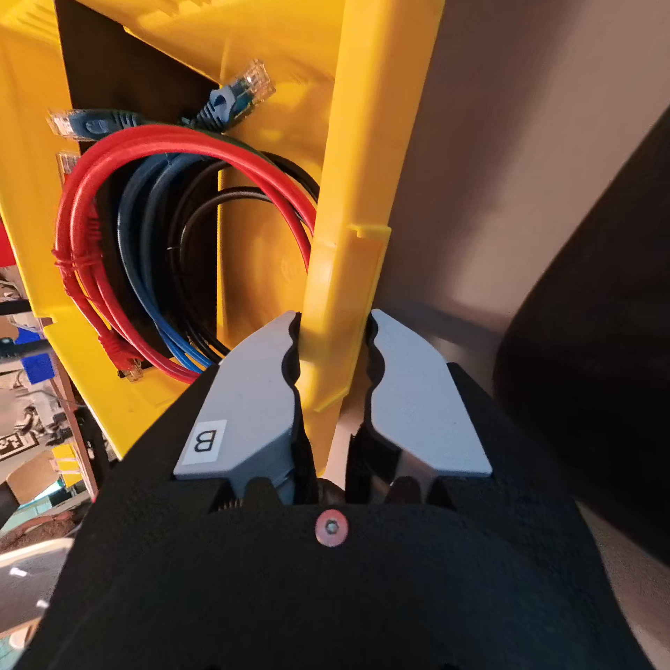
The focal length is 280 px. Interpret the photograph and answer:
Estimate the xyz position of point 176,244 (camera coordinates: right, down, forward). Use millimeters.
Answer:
(-97, -55, 171)

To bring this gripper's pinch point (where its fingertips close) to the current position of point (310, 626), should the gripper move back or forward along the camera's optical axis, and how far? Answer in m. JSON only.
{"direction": "back", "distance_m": 0.104}

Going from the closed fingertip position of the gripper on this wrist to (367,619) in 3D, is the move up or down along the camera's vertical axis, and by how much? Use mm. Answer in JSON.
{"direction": "down", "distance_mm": 50}

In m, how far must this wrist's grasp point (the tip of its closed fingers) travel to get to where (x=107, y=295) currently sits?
0.126

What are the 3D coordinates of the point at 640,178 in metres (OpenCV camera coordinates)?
(0.078, -0.040, 0.071)

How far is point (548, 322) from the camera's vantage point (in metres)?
0.091

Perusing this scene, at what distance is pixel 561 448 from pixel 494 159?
0.104m

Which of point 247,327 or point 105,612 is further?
point 247,327

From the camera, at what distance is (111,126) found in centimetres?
12.5

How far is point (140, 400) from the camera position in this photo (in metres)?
0.183

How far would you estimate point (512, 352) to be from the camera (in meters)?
0.102

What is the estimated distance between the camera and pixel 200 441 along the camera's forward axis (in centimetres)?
6.8

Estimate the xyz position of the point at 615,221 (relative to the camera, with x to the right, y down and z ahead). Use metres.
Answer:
(0.075, -0.031, 0.075)

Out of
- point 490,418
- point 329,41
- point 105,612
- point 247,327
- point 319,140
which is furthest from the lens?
point 247,327

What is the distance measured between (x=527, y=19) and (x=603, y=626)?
0.494 ft

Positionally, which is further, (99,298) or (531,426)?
(99,298)

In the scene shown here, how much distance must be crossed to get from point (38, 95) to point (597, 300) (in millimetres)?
338

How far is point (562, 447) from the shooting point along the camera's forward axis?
0.314ft

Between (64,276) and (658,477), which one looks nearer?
(658,477)

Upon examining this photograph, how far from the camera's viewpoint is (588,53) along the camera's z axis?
8.2cm

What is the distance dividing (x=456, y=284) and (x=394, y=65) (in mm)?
77

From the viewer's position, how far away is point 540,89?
0.090 meters

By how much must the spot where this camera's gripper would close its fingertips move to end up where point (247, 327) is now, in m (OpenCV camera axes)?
(-0.063, 0.004, 0.060)

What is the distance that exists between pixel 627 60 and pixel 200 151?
139 millimetres

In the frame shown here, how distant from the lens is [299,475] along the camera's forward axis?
12.2 centimetres

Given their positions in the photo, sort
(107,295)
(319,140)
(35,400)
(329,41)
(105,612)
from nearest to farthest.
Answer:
(105,612) < (329,41) < (319,140) < (107,295) < (35,400)

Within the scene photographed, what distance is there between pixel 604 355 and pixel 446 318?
5.5 cm
